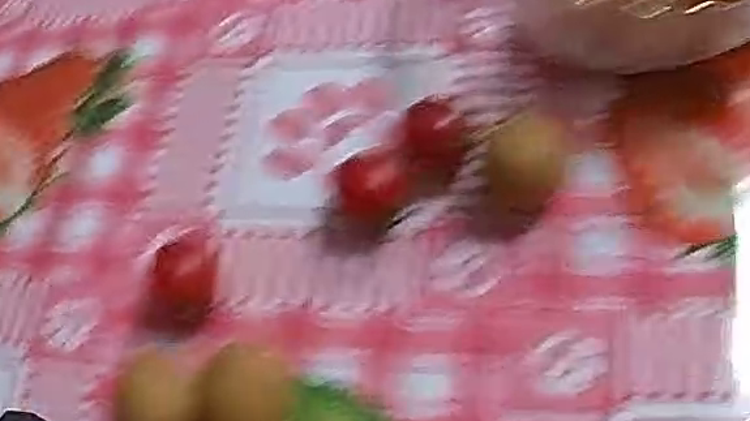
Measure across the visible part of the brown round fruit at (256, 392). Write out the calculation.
Real size ≈ 2.4 cm
Edges: (200, 392), (291, 392)
Size in pixels = 291 - 200 = 91 px
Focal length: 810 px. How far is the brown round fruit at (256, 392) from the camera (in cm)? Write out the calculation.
Depth = focal length × real size / size in pixels = 810 × 2.4 / 91 = 21.4 cm
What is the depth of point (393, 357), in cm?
21.9
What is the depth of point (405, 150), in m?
0.239
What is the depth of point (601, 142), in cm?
24.1
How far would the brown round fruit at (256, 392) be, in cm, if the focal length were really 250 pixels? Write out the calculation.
Depth = focal length × real size / size in pixels = 250 × 2.4 / 91 = 6.6 cm
